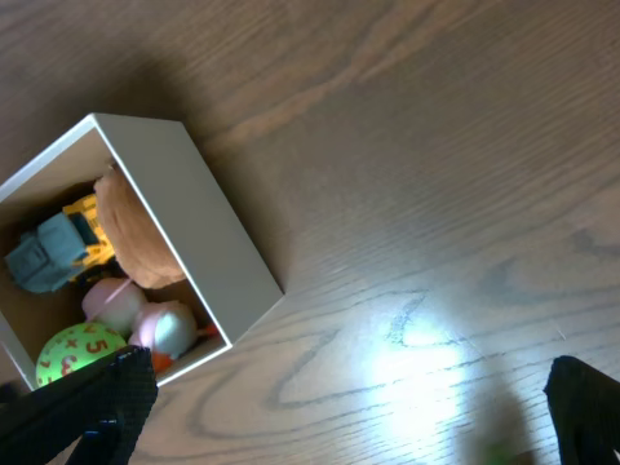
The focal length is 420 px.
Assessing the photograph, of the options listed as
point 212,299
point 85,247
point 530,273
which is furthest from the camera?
point 85,247

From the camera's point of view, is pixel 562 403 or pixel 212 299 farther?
pixel 212 299

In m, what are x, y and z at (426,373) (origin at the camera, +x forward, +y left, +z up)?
(0.363, -0.104, -0.125)

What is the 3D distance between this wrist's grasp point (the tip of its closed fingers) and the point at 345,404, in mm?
326

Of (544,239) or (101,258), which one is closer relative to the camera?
(544,239)

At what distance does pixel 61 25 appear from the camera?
1.335 ft

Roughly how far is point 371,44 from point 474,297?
0.730ft

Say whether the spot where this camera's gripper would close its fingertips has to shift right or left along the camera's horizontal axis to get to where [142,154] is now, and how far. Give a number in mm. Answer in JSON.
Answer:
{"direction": "left", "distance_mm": 130}

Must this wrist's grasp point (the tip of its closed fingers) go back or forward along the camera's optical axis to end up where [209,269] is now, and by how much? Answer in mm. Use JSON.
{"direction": "forward", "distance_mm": 221}

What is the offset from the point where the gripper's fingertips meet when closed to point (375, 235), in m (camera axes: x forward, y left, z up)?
(0.261, -0.048, 0.032)

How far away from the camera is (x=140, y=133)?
0.328 meters

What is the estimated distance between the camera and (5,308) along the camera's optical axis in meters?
0.371

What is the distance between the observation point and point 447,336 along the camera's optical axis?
1.154 ft

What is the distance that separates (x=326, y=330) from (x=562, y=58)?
0.291 meters

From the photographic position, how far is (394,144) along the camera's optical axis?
13.25 inches

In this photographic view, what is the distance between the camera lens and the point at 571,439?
0.274 ft

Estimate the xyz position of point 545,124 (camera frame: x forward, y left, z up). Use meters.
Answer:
(0.300, -0.178, 0.081)

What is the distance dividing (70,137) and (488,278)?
0.331 m

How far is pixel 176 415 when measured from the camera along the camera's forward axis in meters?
0.455

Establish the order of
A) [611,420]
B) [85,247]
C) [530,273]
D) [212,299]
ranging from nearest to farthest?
[611,420], [212,299], [530,273], [85,247]

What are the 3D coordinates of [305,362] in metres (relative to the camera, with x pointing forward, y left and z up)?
(0.398, 0.003, -0.122)

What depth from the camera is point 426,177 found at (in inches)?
13.13

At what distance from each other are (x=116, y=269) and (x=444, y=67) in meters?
0.348

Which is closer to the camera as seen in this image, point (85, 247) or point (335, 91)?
point (335, 91)

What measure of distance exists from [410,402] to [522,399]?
0.096 meters

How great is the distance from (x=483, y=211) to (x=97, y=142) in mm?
303

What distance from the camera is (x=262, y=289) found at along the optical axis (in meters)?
0.362
